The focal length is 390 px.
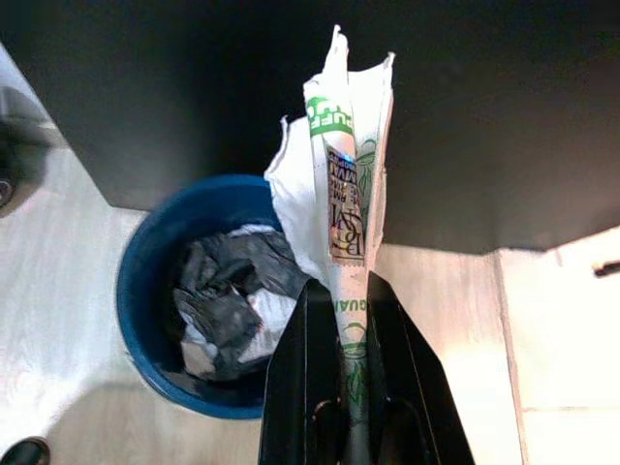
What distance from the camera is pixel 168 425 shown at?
64.9 centimetres

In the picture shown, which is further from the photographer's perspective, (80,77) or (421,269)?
(421,269)

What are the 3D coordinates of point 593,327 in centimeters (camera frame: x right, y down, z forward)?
(65.3, 23.2, 90.0)

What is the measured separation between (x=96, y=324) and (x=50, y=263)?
0.14m

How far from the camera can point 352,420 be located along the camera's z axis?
7.2 cm

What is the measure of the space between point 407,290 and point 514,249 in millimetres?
278

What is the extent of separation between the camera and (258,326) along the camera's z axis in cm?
56.0

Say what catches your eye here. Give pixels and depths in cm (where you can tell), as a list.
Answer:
- wrapper (340, 184)
- bin (155, 280): 54.0 cm

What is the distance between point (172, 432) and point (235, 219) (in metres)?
0.37

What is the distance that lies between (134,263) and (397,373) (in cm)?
45.9

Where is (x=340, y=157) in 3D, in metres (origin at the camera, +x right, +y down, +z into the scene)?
(0.007, -0.017, 0.094)

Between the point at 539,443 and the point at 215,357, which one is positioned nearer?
the point at 215,357

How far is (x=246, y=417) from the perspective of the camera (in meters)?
0.45

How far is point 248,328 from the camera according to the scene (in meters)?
0.56

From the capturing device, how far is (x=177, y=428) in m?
0.65

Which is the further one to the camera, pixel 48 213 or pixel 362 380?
pixel 48 213

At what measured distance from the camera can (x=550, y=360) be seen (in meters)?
0.85

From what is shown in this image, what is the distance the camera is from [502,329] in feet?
2.76
